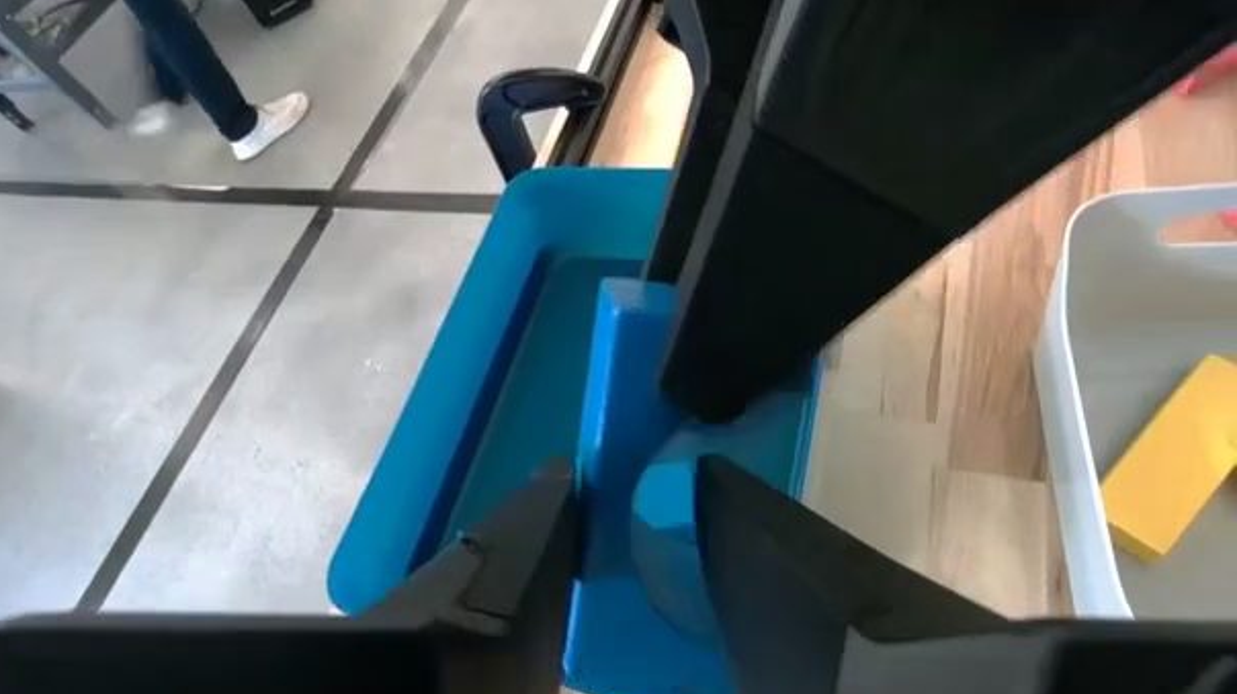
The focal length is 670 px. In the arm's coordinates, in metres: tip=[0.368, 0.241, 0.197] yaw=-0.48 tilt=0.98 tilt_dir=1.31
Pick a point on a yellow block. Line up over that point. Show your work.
Yellow block: at (1176, 465)
Spot straight below the gripper: (647, 487)
Gap right in the image ≈ 0.168 m
Gap up in the image ≈ 0.067 m
Image right, in the arm's axes = (cos(yaw), sin(yaw)) = (cos(-0.48), sin(-0.48)) = (0.887, -0.462)
Image up, in the arm's axes = (-sin(yaw), cos(yaw)) = (0.462, 0.887)
Move = gap right × image right + gap up × image up = 0.168 × (0.887, -0.462) + 0.067 × (0.462, 0.887) = (0.180, -0.018) m
Goal = tip + move = (0.368, 0.241) + (0.180, -0.018) = (0.548, 0.223) m
Distance to move = √(0.180² + (-0.018)²) = 0.181 m
Lined up before the move (within 0.02 m)? 0.181 ≥ 0.02, so no
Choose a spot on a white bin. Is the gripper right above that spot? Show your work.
White bin: at (1143, 293)
Spot straight below the gripper: (647, 487)
Gap right in the image ≈ 0.185 m
Gap up in the image ≈ 0.141 m
Image right, in the arm's axes = (cos(yaw), sin(yaw)) = (cos(-0.48), sin(-0.48)) = (0.887, -0.462)
Image up, in the arm's axes = (-sin(yaw), cos(yaw)) = (0.462, 0.887)
Move = gap right × image right + gap up × image up = 0.185 × (0.887, -0.462) + 0.141 × (0.462, 0.887) = (0.229, 0.040) m
Goal = tip + move = (0.368, 0.241) + (0.229, 0.040) = (0.597, 0.281) m
Distance to move = √(0.229² + 0.040²) = 0.232 m
Lined up (within 0.02 m)? 0.232 ≥ 0.02, so no
